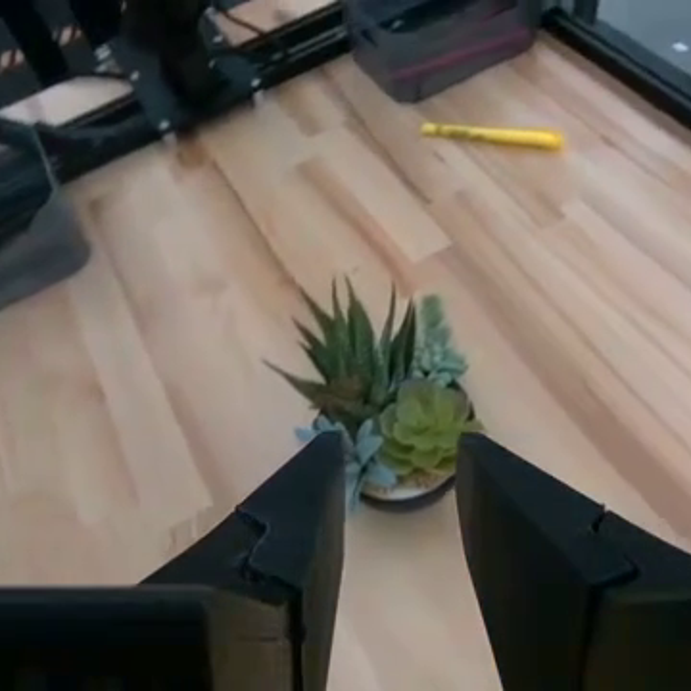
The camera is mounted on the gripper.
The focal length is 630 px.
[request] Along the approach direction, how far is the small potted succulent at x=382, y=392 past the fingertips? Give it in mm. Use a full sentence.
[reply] For the fingertips to be even with the small potted succulent at x=382, y=392, the arm must advance 249 mm.
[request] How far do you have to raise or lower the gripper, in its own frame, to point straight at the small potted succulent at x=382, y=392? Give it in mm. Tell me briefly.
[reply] It's 101 mm down in the gripper's frame.
